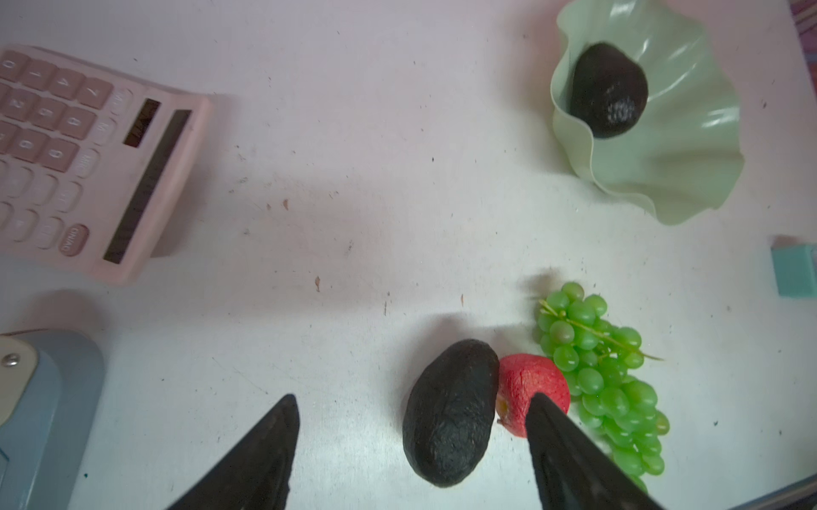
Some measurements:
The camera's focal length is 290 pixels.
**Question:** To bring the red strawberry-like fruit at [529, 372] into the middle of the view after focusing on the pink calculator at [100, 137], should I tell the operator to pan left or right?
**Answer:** Right.

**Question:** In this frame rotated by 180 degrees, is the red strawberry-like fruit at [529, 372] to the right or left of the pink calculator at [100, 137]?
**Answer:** Left.

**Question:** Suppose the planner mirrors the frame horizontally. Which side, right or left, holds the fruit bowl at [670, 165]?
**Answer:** Left.

